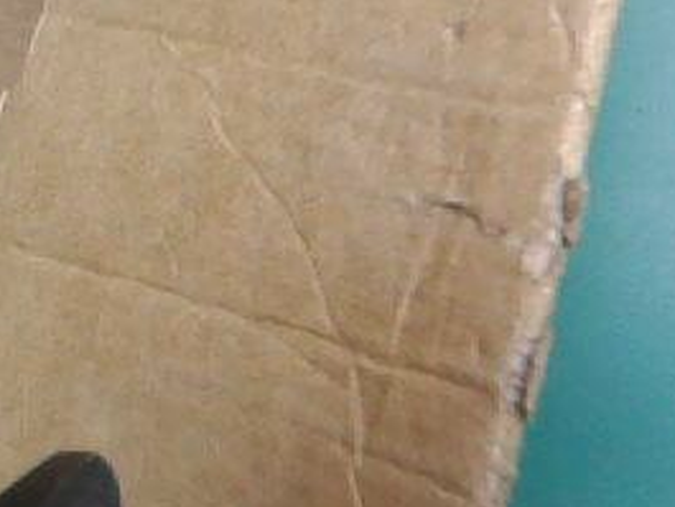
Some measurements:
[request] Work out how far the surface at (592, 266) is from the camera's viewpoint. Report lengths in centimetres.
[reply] 27
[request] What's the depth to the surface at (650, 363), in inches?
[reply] 11
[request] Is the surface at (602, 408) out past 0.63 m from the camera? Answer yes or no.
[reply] No
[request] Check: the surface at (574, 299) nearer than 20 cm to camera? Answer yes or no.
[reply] No
